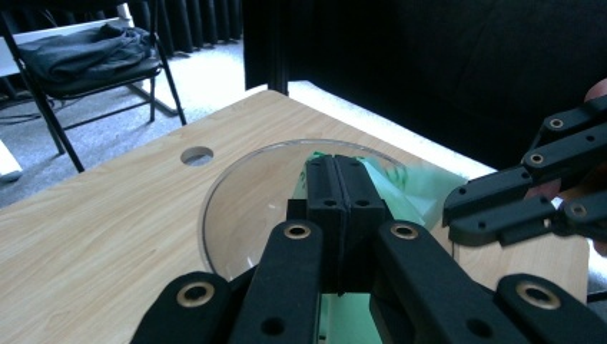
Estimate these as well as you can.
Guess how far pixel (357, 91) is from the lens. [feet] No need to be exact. 5
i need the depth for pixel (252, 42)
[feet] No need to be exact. 5
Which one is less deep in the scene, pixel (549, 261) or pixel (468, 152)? pixel (549, 261)
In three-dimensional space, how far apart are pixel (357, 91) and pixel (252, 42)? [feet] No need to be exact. 2
